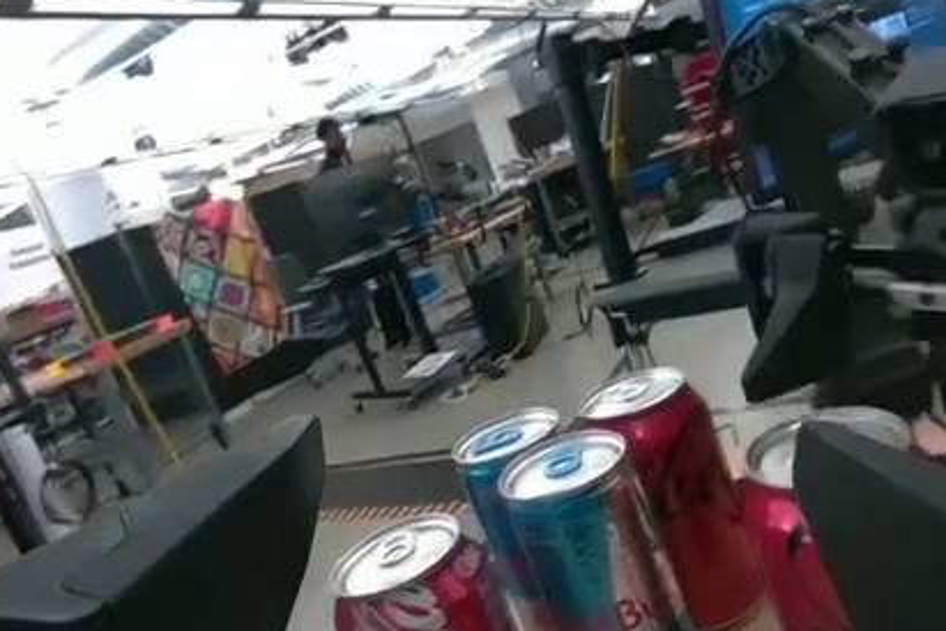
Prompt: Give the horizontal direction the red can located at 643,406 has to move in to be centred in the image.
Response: left

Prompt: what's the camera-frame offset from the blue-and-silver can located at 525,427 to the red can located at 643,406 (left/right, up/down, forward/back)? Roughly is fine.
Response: 0.05 m right, 0.01 m up, 0.00 m forward

